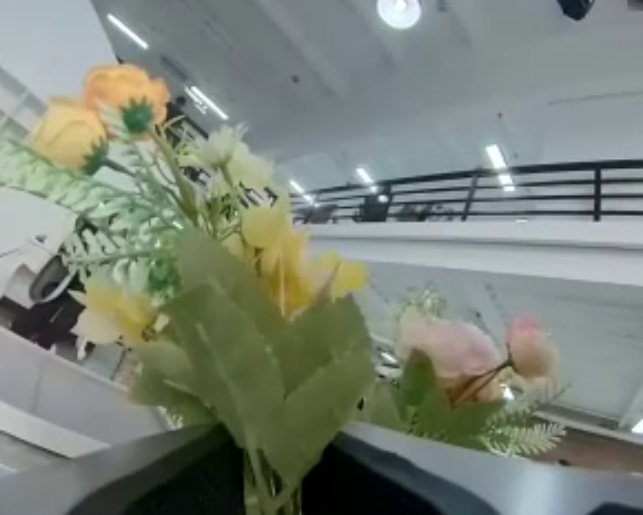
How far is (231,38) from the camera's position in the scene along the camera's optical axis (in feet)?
15.906

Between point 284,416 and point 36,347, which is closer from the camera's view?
point 284,416

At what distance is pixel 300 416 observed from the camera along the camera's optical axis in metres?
0.097

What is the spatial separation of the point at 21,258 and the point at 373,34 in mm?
5074

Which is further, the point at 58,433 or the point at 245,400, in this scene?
the point at 58,433

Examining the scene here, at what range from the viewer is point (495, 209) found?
3272 mm

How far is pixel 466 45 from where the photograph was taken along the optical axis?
391.8cm

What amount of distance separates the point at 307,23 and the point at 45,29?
356.3cm

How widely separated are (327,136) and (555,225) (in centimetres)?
409.1

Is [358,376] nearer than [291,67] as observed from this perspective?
Yes

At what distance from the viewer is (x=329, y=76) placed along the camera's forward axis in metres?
5.059

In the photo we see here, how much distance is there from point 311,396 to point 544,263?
3.105 meters

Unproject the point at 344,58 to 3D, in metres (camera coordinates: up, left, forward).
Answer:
(3.022, -0.427, 4.714)

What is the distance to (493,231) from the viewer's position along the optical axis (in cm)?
292.5

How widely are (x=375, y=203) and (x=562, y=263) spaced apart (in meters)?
2.436

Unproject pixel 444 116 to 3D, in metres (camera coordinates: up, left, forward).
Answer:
(1.992, -1.794, 4.551)

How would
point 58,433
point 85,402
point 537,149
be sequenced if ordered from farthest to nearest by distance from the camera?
point 537,149, point 85,402, point 58,433

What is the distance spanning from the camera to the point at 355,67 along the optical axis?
4.764m

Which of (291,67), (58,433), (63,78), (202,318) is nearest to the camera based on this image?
(202,318)

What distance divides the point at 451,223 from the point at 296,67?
3735 mm

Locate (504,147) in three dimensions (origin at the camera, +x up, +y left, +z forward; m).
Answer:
(1.448, -2.478, 4.213)

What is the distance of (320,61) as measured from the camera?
487.5 centimetres

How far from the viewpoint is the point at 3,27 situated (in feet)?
5.742
